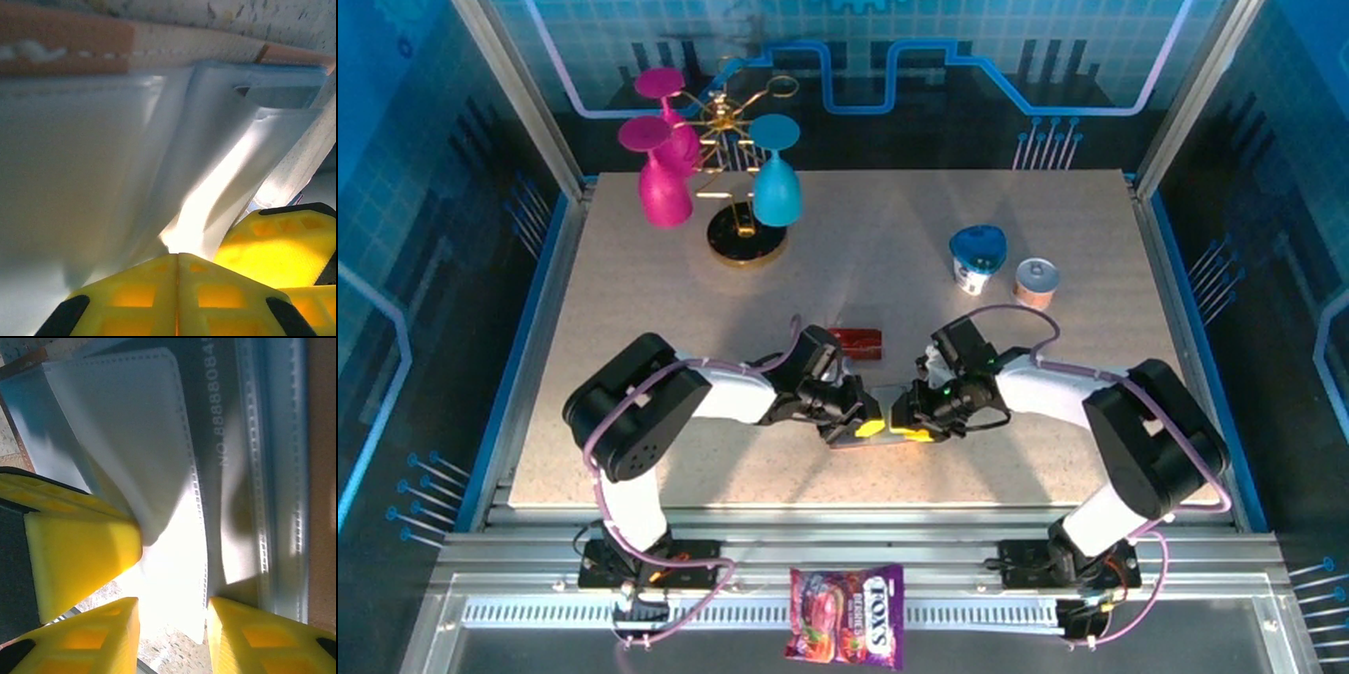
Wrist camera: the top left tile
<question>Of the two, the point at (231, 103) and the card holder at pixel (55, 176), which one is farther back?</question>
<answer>the point at (231, 103)</answer>
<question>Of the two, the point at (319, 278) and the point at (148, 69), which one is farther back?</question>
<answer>the point at (319, 278)</answer>
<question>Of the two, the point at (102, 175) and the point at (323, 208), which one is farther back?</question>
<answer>the point at (323, 208)</answer>
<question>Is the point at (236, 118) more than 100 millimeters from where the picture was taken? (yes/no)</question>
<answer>no</answer>
